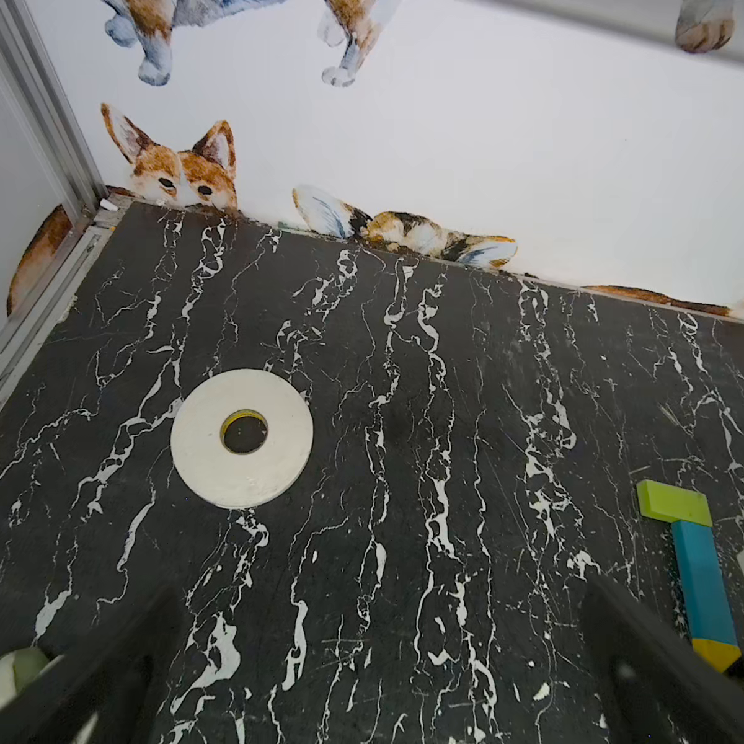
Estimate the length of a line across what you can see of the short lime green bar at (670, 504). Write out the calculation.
Physical span ~ 6.7 cm
Opposite edges: (637, 496), (710, 514)
Span in pixels = sqrt((710 - 637)**2 + (514 - 496)**2) = 75 px
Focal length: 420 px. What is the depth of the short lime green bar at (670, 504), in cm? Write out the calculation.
Depth = focal length * physical span / span in pixels = 420 * 6.7 / 75 = 37.5 cm
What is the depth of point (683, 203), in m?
0.463
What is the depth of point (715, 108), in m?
0.390
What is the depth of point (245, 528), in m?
0.339
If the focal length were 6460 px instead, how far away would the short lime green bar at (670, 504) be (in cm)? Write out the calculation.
Depth = focal length * physical span / span in pixels = 6460 * 6.7 / 75 = 577.1 cm
